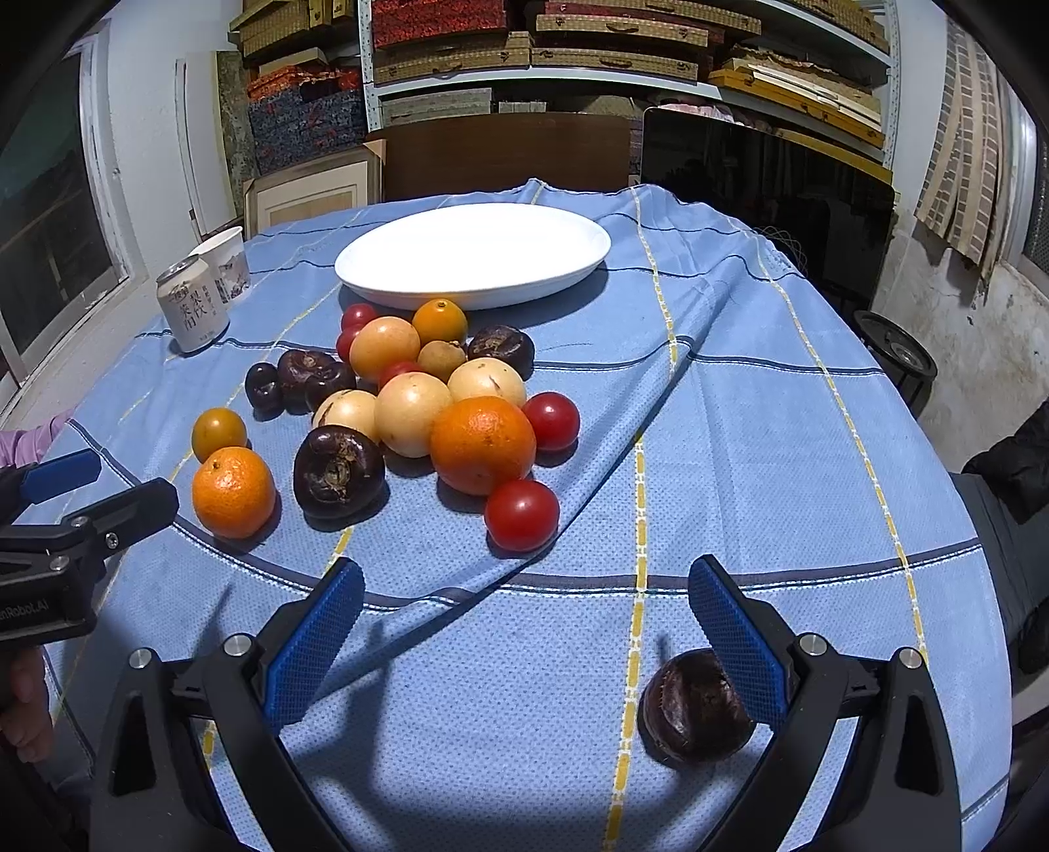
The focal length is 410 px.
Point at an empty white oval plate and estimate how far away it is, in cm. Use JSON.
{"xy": [472, 252], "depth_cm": 38.0}
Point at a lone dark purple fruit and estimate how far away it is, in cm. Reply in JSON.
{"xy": [695, 711], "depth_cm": 10.1}
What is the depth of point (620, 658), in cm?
13.5
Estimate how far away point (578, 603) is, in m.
0.152
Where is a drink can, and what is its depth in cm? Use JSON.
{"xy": [193, 313], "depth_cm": 27.5}
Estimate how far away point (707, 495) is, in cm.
18.4
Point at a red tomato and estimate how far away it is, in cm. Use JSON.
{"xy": [521, 514], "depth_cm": 15.4}
